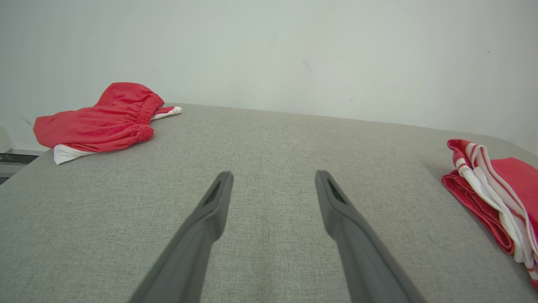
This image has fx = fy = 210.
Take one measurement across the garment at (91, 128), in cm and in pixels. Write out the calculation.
Physical span ≈ 17.6 cm
Opposite edges: (51, 147), (160, 98)
Apparent span = sqrt((160 - 51)^2 + (147 - 98)^2) = 120 px
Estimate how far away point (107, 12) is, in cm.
49.5
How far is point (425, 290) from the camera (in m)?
0.172
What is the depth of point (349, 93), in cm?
62.9
